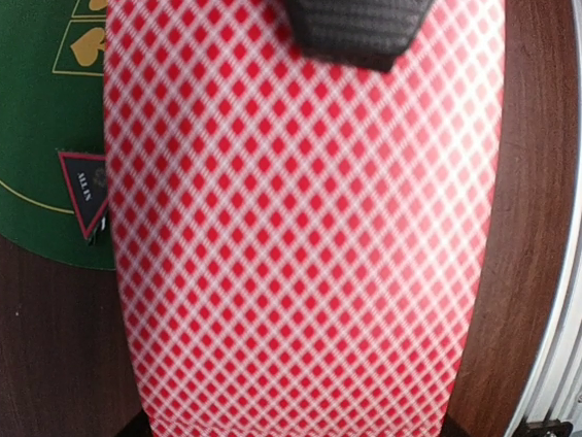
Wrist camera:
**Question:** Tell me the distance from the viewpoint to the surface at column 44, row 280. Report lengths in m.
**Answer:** About 0.209 m.

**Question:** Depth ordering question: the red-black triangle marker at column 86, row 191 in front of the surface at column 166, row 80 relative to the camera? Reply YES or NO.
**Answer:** NO.

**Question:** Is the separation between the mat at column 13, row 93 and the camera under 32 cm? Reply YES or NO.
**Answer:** YES.

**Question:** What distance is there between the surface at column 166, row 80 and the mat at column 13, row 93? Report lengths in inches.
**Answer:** About 10.3 in.

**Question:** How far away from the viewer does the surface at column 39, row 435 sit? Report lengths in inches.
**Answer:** About 8.6 in.

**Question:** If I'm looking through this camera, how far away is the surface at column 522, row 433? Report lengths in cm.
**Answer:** About 20.7 cm.

